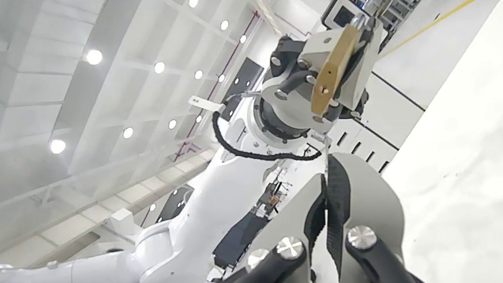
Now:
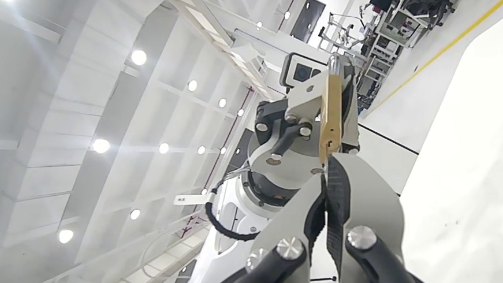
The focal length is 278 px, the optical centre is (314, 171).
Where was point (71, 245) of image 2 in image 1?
[63, 156]
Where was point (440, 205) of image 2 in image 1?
[434, 160]
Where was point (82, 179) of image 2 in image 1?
[74, 91]
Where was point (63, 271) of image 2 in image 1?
[55, 181]
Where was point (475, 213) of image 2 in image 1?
[466, 170]
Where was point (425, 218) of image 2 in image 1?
[418, 170]
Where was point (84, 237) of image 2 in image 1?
[76, 149]
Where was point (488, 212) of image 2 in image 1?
[479, 171]
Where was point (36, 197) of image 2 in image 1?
[27, 104]
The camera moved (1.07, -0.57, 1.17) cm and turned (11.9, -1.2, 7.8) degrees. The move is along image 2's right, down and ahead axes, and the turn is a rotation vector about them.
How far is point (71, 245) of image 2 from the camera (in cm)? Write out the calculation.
Same point in image 1: (63, 156)
Lens distortion: too large to triangulate
Depth ≈ 377.3 cm
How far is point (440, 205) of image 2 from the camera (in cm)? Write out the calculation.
Same point in image 1: (434, 160)
Lens distortion: small
With the camera's turn undone = (434, 160) rotated by (-11.9, 1.2, -7.8) degrees = (443, 201)
Shift in y = 201 − 205 = -4 px, too small to triangulate
Depth ≈ 40.2 cm
